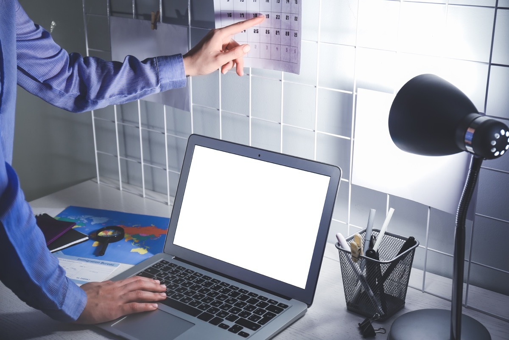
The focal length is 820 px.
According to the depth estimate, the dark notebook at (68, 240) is 1.49 m from the camera.
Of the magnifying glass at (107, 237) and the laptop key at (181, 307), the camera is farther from the magnifying glass.
